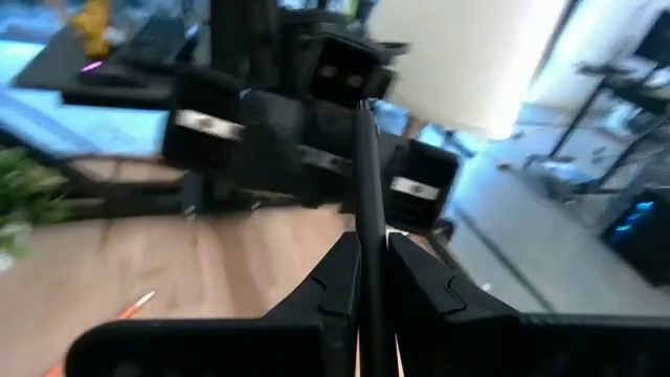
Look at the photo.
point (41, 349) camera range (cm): 36.2
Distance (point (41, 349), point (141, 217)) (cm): 21.8
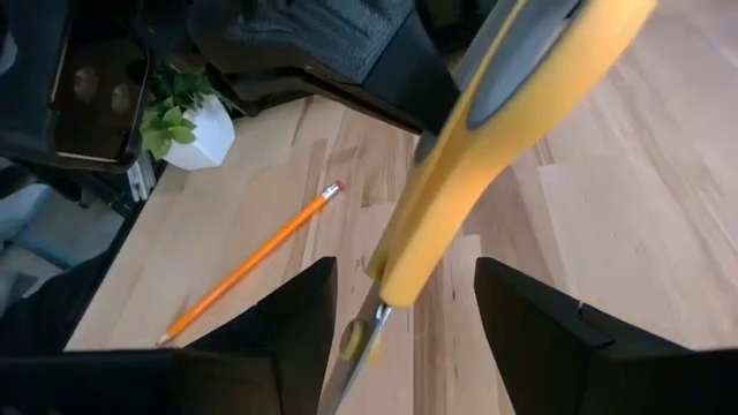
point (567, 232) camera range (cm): 22.2
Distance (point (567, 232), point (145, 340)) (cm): 31.4
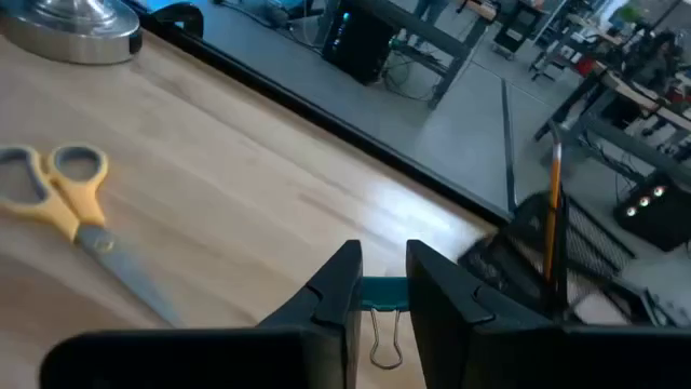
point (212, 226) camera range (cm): 29.9
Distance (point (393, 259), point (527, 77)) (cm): 458.8
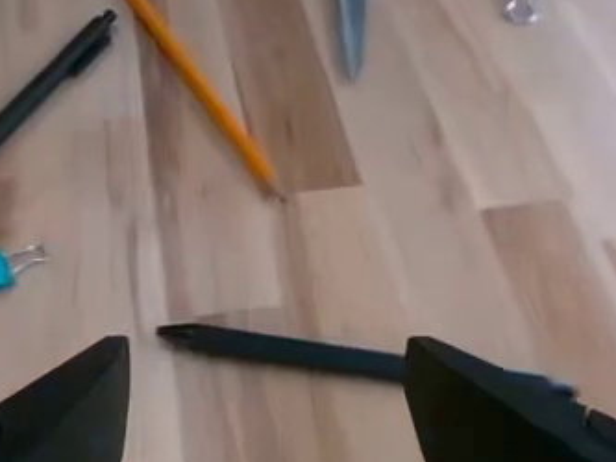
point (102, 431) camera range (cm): 8.2
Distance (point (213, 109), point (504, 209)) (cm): 13.2
